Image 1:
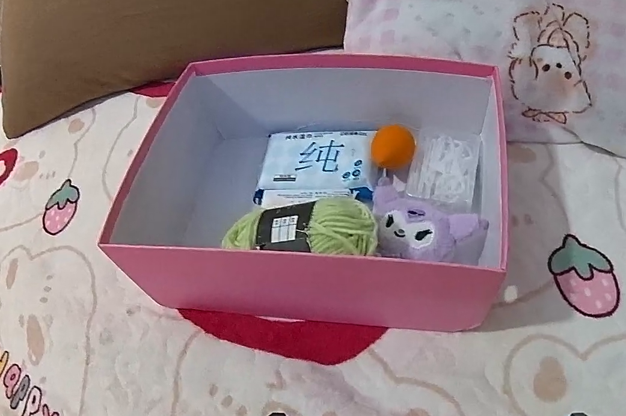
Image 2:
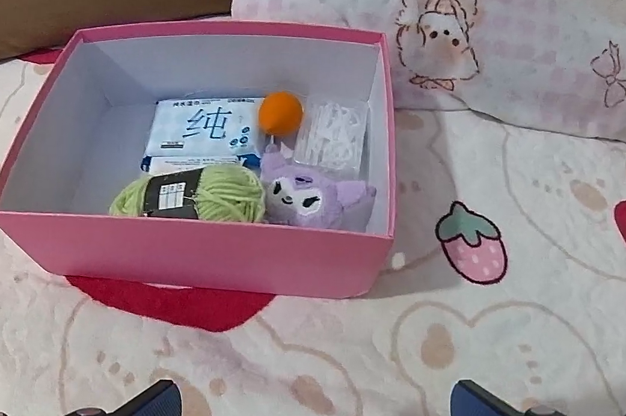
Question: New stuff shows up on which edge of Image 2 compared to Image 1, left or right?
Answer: right

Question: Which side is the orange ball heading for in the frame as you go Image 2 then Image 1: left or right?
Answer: right

